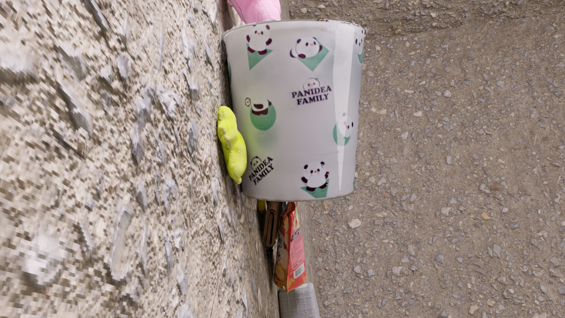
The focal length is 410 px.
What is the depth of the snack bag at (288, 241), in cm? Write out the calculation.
Opposite edges: (290, 201), (289, 291)
True size across the line of sight ≈ 18.7 cm
Size in pixels = √((290 - 289)² + (291 - 201)²) = 90 px
Distance from the camera = focal length × true size / size in pixels = 410 × 18.7 / 90 = 85.2 cm
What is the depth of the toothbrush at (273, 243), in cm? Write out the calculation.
Opposite edges: (271, 228), (273, 258)
True size across the line of sight ≈ 6.9 cm
Size in pixels = √((273 - 271)² + (258 - 228)²) = 30 px
Distance from the camera = focal length × true size / size in pixels = 410 × 6.9 / 30 = 94.3 cm
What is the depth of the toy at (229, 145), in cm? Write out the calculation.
Opposite edges: (219, 106), (240, 183)
True size across the line of sight ≈ 11.1 cm
Size in pixels = √((240 - 219)² + (183 - 106)²) = 80 px
Distance from the camera = focal length × true size / size in pixels = 410 × 11.1 / 80 = 56.9 cm
